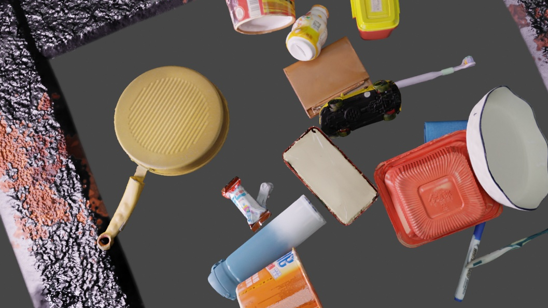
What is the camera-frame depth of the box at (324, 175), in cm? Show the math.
Edge pixels: (295, 140), (363, 212)
Real span across the view ≈ 17.0 cm
Apparent span = √((363 - 295)² + (212 - 140)²) = 99 px
Focal length ≈ 480 px
Distance = focal length × real span / apparent span = 480 × 17.0 / 99 = 82.4 cm
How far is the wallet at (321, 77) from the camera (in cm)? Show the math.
Edge pixels: (296, 95), (360, 60)
Real span across the view ≈ 13.2 cm
Apparent span = √((360 - 296)² + (95 - 60)²) = 73 px
Distance = focal length × real span / apparent span = 480 × 13.2 / 73 = 86.8 cm
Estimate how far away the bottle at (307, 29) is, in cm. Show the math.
Edge pixels: (322, 5), (295, 58)
Real span across the view ≈ 10.6 cm
Apparent span = √((322 - 295)² + (58 - 5)²) = 59 px
Distance = focal length × real span / apparent span = 480 × 10.6 / 59 = 86.2 cm
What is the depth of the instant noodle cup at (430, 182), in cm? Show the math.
Edge pixels: (399, 241), (496, 201)
Real span across the view ≈ 17.4 cm
Apparent span = √((496 - 399)² + (241 - 201)²) = 105 px
Distance = focal length × real span / apparent span = 480 × 17.4 / 105 = 79.5 cm
